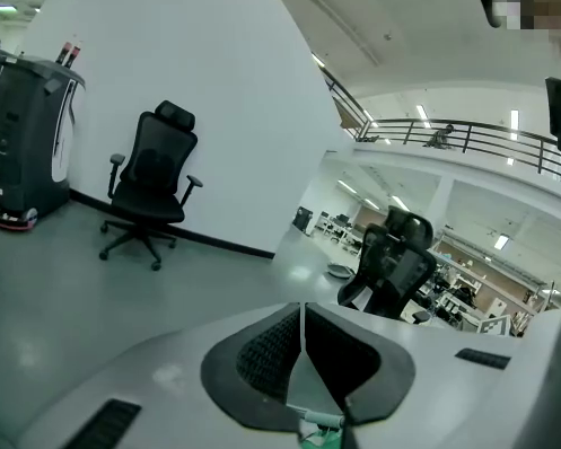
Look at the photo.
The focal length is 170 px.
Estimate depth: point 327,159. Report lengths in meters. 4.841 m.
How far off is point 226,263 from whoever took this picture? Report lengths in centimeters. 174.1 cm.
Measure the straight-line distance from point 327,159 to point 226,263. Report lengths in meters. 4.390 m.
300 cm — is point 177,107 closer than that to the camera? Yes.
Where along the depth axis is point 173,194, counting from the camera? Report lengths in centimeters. 145.3 cm.
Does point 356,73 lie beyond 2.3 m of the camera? Yes.
